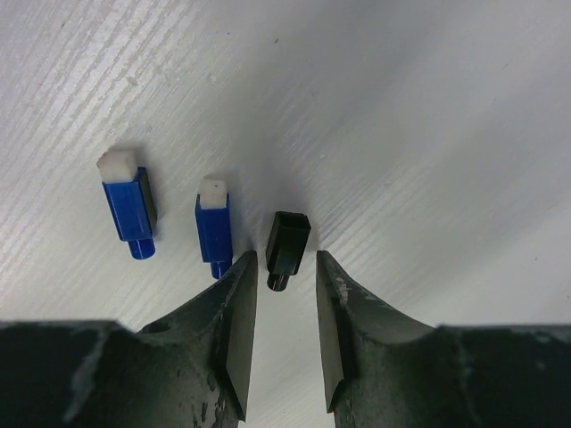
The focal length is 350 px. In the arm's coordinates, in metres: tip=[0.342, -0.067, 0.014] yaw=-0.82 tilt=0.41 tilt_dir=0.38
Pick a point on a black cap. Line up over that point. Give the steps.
Black cap: at (292, 227)
Where the gripper would land: (285, 258)
Error right in the picture ~ 0.001 m
Error up in the picture ~ 0.019 m
Picture right, in the arm's axes = (cos(yaw), sin(yaw)) = (cos(-0.82), sin(-0.82)) = (0.682, -0.731)
Picture up, in the arm's axes = (-sin(yaw), cos(yaw)) = (0.731, 0.682)
Move = error right * picture right + error up * picture up = 0.001 * (0.682, -0.731) + 0.019 * (0.731, 0.682) = (0.015, 0.012) m
New position = tip + move = (0.342, -0.067) + (0.015, 0.012) = (0.357, -0.055) m
Distance to move = sqrt(0.015**2 + 0.012**2) = 0.019 m
Lined up before the move (within 0.02 m)? 0.019 < 0.02, so yes
